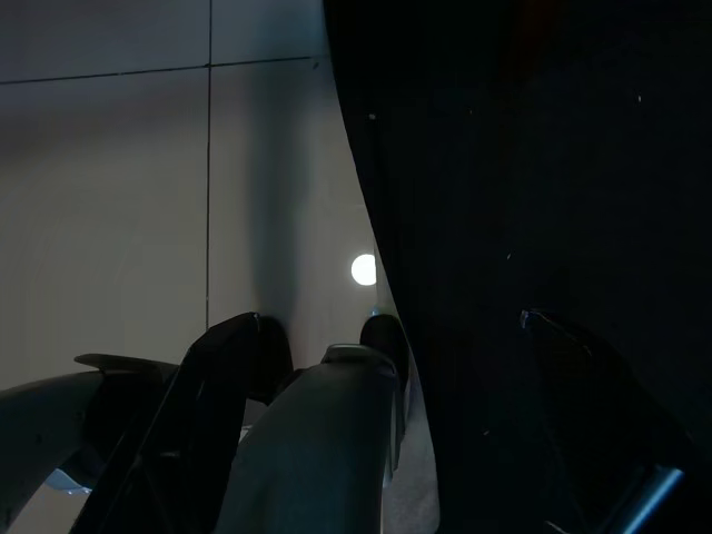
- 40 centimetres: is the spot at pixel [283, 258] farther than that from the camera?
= yes
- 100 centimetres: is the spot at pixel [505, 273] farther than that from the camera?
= no
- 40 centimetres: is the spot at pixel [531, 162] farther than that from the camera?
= yes
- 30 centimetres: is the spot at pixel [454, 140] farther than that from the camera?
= yes
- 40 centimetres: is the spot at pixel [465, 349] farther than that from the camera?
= yes
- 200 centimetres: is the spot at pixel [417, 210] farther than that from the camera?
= no
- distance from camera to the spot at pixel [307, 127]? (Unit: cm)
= 67.9
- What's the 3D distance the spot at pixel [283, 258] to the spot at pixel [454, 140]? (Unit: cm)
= 30.2
